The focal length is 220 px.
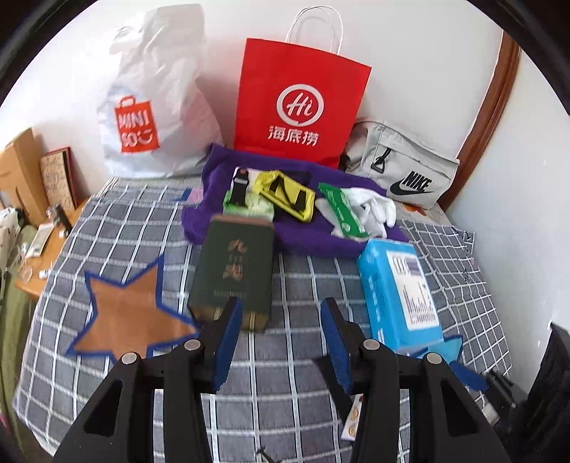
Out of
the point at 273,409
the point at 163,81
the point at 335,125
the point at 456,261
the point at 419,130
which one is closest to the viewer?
the point at 273,409

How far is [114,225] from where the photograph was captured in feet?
0.914

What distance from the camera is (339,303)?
0.924ft

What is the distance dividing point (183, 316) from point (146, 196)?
0.235 m

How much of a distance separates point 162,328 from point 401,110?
2.254 ft

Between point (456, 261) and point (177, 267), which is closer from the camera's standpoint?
point (177, 267)

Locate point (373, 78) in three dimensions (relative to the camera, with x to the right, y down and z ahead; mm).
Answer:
(222, -410, 377)

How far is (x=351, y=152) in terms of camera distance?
1.454 feet

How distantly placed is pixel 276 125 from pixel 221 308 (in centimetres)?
34.3

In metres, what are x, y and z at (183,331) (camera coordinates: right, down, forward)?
(-0.111, 0.095, 0.217)

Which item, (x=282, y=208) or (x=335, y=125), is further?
(x=335, y=125)

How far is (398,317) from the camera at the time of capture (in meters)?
0.219

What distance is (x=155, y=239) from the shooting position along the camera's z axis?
28.4cm

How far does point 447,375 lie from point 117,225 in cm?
40.6

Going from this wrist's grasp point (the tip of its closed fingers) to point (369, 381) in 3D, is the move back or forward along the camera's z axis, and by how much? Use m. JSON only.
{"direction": "back", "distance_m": 0.070}

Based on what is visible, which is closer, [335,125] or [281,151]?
[335,125]

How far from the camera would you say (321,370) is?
22.0 cm

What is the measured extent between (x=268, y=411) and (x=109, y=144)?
1.581ft

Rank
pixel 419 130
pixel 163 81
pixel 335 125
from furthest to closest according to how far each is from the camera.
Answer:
pixel 419 130 → pixel 335 125 → pixel 163 81

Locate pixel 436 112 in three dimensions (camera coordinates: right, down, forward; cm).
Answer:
(45.4, -39.5, 42.6)

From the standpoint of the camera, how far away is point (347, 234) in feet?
1.067

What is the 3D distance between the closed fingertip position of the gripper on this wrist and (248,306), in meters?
0.070

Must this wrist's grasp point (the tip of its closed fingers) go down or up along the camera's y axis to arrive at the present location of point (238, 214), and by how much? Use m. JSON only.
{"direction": "up", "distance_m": 0.082}

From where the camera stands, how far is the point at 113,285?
0.222m

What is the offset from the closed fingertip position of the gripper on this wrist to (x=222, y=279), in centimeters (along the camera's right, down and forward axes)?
(-5.6, -0.4, 7.2)

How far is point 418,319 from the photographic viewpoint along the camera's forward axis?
0.220m

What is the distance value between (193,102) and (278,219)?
240 millimetres
